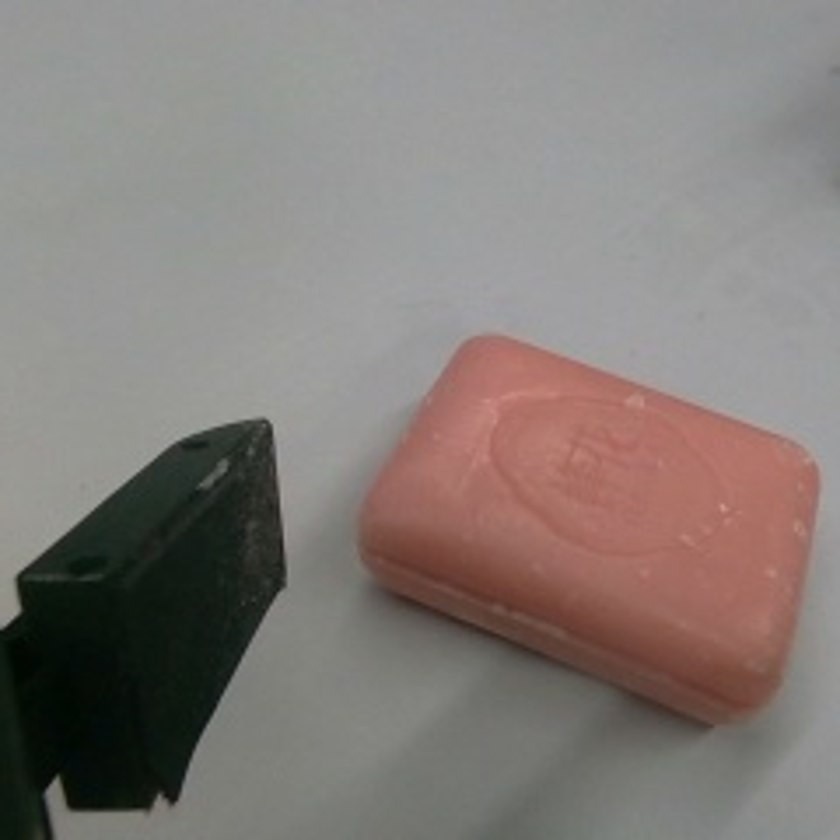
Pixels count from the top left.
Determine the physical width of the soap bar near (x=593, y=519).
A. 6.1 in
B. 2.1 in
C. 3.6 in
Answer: B
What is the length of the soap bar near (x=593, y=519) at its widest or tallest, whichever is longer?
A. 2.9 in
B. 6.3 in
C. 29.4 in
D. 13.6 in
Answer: A
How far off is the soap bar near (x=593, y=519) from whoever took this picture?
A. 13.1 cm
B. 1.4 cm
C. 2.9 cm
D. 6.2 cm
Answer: A
